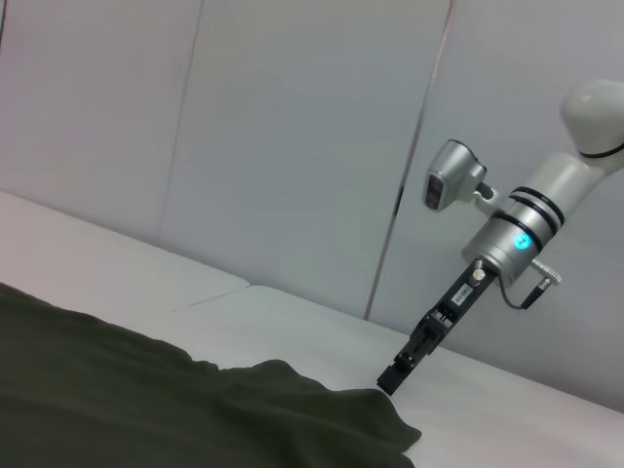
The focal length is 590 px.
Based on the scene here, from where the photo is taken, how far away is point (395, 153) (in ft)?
2.614

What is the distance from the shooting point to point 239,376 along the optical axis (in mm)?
528

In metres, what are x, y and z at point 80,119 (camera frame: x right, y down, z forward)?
(-0.364, -0.193, 0.972)

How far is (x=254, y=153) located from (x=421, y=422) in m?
0.471

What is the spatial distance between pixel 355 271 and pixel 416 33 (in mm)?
325

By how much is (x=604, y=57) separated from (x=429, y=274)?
0.332 metres

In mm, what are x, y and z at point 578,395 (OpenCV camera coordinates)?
(338, 195, 742)

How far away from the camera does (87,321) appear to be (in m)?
0.581

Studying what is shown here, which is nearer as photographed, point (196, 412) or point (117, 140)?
point (196, 412)

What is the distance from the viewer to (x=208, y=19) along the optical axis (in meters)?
0.867

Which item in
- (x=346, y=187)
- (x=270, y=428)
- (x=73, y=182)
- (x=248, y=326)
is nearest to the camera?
(x=270, y=428)

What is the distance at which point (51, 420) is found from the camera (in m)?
0.416

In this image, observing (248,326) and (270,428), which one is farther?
(248,326)

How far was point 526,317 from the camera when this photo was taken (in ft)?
2.489

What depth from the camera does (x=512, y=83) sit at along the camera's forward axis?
73.5 cm

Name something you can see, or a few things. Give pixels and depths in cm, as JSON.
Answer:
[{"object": "pale panelled wall", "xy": [292, 146], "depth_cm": 85.0}]

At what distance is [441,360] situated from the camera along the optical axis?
2.439 feet

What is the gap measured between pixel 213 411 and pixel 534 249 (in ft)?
1.001
